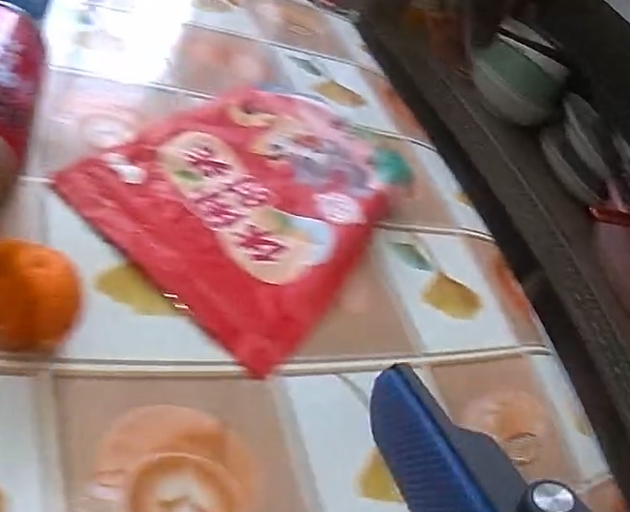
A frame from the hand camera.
Next: the spot at [244, 56] or the spot at [446, 297], which is closer to the camera?
the spot at [446, 297]
depth from camera for the spot at [511, 500]
[inches]
3.2 inches
farther from camera: the spot at [370, 466] or the spot at [617, 292]?
the spot at [617, 292]
Quick one: the spot at [364, 189] nearer the lens than the spot at [194, 345]? Write 1 for yes and 0 for no.
0
Length of the straight line joining the spot at [364, 189] and the spot at [244, 56] (inches)?
6.6 inches
I'd like to know the distance between the spot at [617, 292] and the spot at [194, 345]. [inches]
30.5 inches
